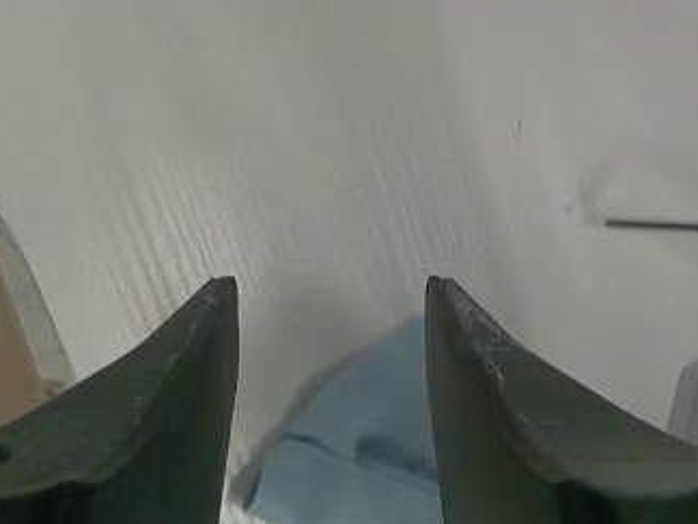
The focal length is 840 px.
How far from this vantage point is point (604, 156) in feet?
1.196

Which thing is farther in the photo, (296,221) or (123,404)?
(296,221)

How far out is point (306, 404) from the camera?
291 mm

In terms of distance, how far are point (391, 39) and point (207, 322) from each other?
0.209 m

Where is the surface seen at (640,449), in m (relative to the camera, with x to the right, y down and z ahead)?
(0.026, 0.017, 0.077)

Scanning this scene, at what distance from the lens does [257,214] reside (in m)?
0.280

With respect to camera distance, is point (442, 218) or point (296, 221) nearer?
point (296, 221)

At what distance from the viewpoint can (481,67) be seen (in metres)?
0.329

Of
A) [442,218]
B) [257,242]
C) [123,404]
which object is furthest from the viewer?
[442,218]

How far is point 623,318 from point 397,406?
0.123 meters

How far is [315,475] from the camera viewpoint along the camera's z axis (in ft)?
0.954

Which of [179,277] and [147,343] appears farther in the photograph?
[179,277]

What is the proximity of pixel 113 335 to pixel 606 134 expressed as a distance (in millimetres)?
228

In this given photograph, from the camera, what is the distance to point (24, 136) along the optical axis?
0.793 feet

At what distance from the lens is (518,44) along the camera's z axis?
1.111ft

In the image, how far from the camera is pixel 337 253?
0.972 feet

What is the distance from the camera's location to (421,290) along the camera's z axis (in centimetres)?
31.5

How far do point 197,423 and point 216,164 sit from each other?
0.170m

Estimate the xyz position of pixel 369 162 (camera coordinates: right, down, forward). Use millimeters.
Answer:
(7, -37, 303)

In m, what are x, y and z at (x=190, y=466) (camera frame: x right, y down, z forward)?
(-0.020, 0.025, 0.107)

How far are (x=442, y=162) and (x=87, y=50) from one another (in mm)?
137

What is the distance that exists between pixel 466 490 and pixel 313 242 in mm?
189

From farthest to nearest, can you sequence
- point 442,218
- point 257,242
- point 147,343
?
point 442,218 > point 257,242 > point 147,343
